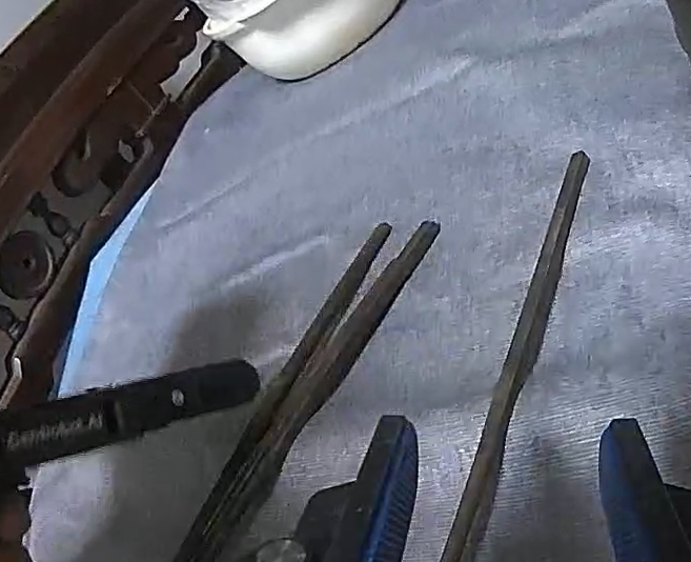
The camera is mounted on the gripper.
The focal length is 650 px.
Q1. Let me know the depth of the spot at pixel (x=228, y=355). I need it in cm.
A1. 33.1 cm.

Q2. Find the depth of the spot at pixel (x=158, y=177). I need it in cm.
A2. 65.1 cm.

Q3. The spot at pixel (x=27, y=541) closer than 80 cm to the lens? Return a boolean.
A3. True

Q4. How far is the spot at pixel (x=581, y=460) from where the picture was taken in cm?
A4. 17.6 cm.

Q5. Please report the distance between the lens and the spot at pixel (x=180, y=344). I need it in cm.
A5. 37.3 cm.

